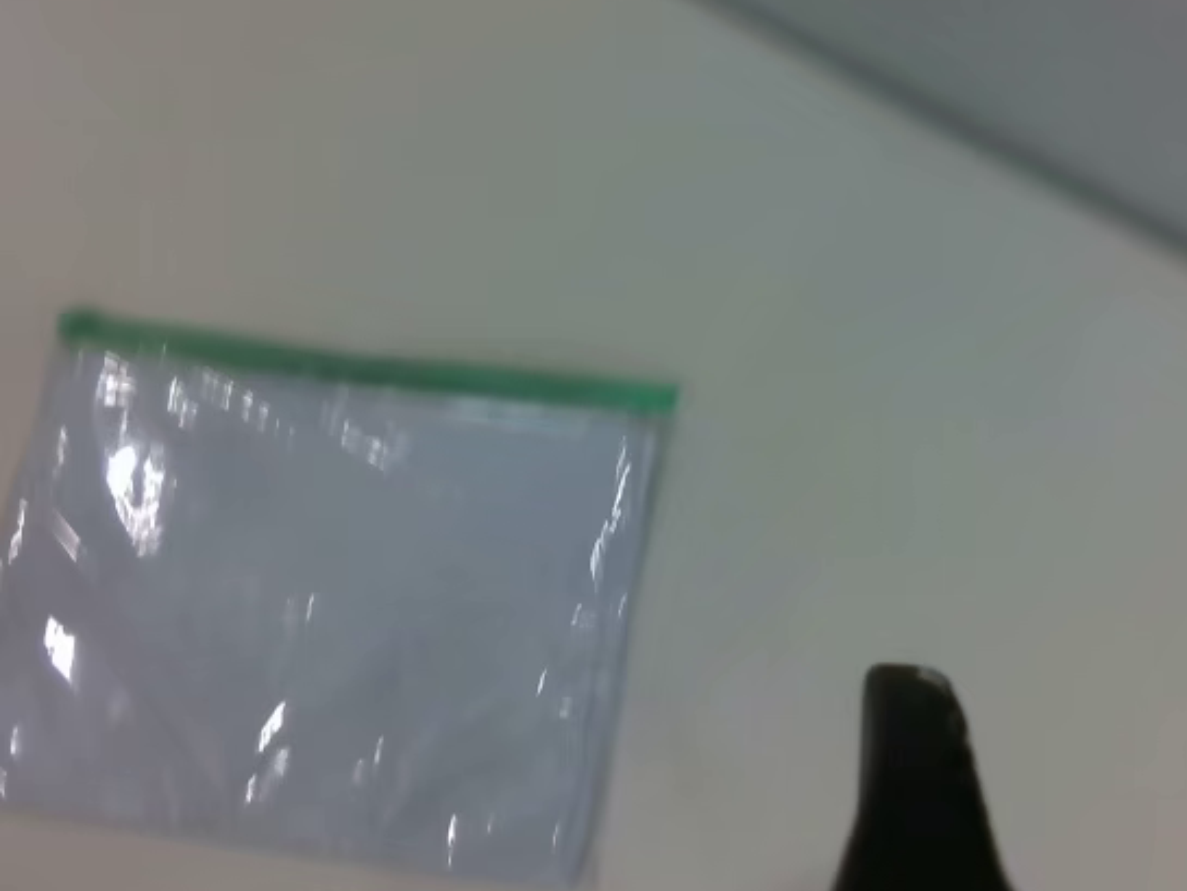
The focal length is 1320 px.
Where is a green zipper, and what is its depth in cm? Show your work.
Position in the image: (83, 327)
Opposite edges: (57, 326), (675, 406)
Apparent size = √((675 - 57)² + (406 - 326)²) = 623 px
Actual size ≈ 31.8 cm
Distance from the camera = focal length · actual size / apparent size = 1320 · 31.8 / 623 = 67.4 cm
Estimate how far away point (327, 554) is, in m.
0.647
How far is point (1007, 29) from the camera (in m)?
0.638
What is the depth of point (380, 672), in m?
0.629
